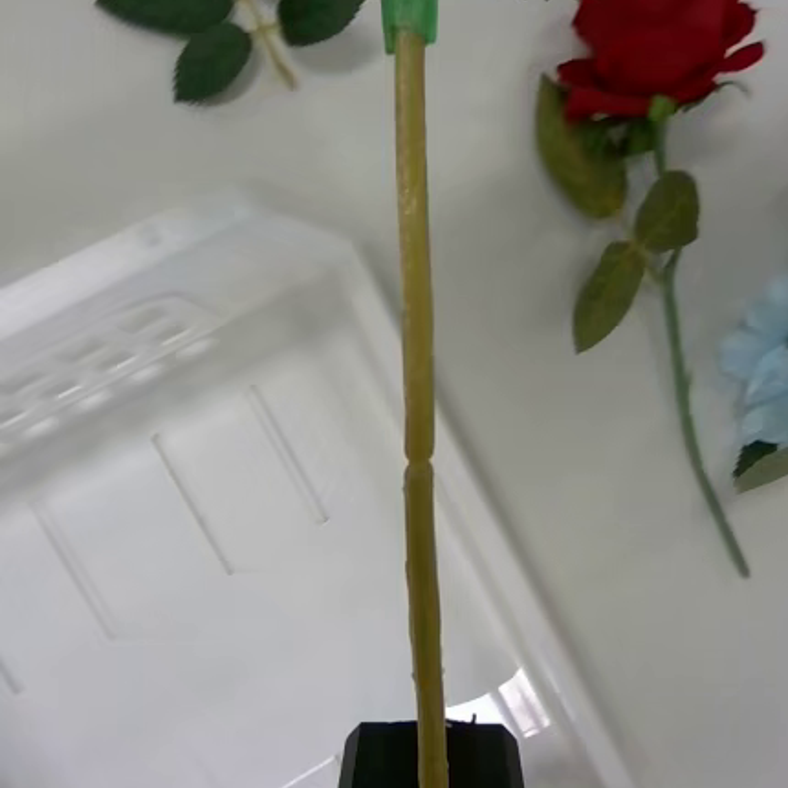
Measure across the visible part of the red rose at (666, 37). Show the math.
Physical span ~ 8.5 cm
Opposite edges: (560, 75), (752, 8)
Apparent span = sqrt((752 - 560)**2 + (75 - 8)**2) = 203 px
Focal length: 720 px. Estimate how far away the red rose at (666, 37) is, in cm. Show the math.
Distance = focal length * physical span / apparent span = 720 * 8.5 / 203 = 30.1 cm
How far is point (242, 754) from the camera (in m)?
0.34
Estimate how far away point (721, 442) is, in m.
0.39
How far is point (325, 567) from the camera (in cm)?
34.7
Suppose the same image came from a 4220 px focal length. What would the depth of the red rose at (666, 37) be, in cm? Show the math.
Distance = focal length * physical span / apparent span = 4220 * 8.5 / 203 = 176.7 cm
